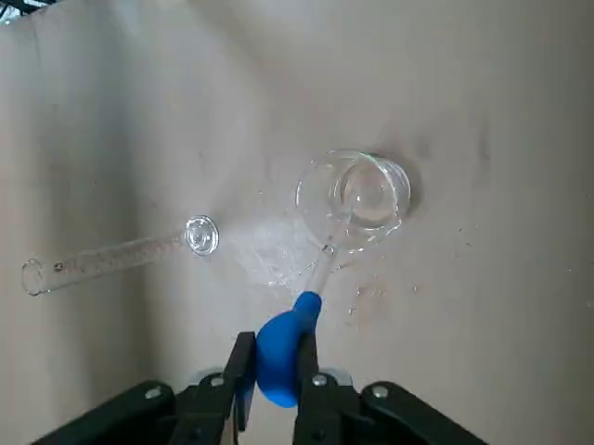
Distance from the fingertips to the pipette @ (x=281, y=352): 18 mm.
